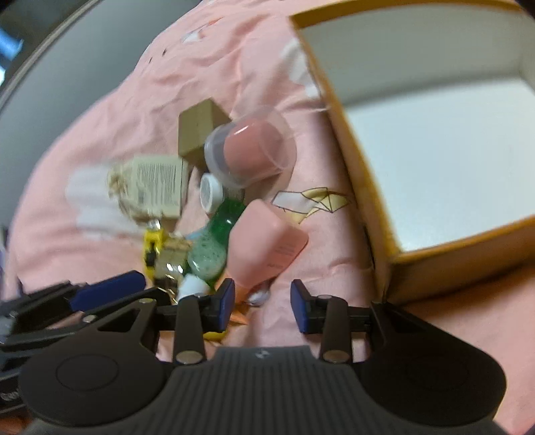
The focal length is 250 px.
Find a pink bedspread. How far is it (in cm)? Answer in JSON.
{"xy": [236, 53], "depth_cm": 31.6}
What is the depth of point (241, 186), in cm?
22.6
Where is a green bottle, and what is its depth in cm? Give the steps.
Location: (207, 257)
Opposite edges: (198, 276), (235, 200)
Size in pixels = √((235 - 198)² + (276 - 200)²) = 85 px
Real size ≈ 7.4 cm
Depth = focal length × real size / size in pixels = 250 × 7.4 / 85 = 21.8 cm
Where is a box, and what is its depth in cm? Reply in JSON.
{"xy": [197, 121], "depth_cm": 23.3}
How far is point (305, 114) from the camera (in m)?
0.25
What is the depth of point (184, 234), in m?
0.27
